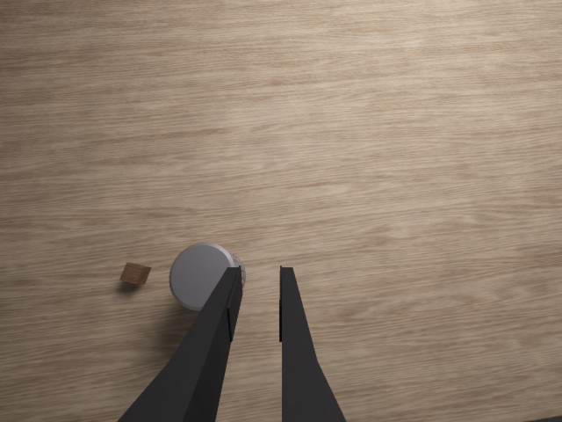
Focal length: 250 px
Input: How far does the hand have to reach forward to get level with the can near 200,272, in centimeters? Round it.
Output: That'd be 13 cm.
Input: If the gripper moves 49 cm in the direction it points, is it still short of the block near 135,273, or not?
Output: no
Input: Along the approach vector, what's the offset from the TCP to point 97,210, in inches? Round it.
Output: Close to 11 in.
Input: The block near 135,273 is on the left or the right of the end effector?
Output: Easy: left.
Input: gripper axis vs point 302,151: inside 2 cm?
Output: no
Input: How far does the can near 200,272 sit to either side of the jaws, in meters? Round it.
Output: It's 0.08 m left.
